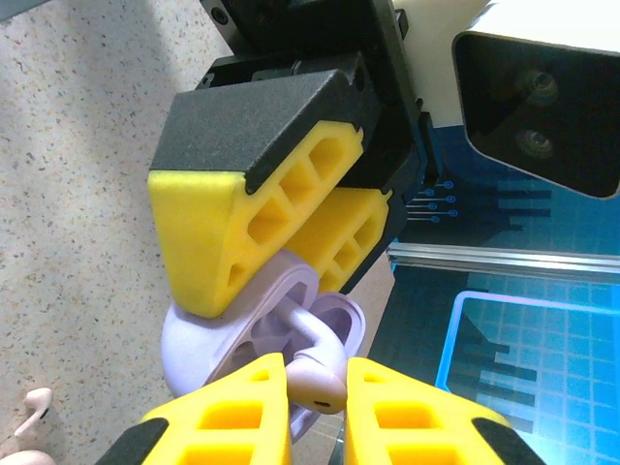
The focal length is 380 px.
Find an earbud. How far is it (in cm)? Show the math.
Location: (317, 368)
Endpoints: (307, 311), (323, 413)
Span in the image = √((323 - 307)² + (413 - 311)²) = 103 px
Real span ≈ 2.5 cm
Depth = focal length · real span / span in the image = 380 · 2.5 / 103 = 9.2 cm
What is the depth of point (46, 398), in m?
0.262
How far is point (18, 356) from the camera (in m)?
0.254
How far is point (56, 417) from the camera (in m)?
0.276
